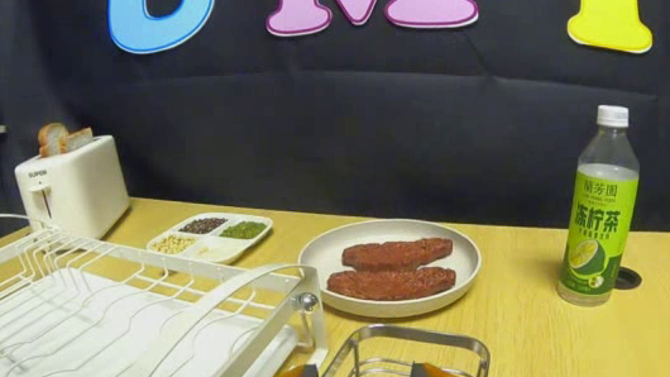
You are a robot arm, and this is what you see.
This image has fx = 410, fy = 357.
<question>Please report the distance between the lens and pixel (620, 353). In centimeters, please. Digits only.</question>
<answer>25.7</answer>
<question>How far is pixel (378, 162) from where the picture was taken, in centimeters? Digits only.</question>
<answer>67.0</answer>
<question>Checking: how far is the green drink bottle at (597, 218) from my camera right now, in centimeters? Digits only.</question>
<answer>31.4</answer>
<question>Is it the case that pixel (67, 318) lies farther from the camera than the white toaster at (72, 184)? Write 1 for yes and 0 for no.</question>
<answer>0</answer>
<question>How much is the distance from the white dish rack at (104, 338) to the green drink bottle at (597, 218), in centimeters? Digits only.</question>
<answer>46.5</answer>
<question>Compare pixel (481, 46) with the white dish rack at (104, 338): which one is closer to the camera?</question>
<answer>white dish rack at (104, 338)</answer>
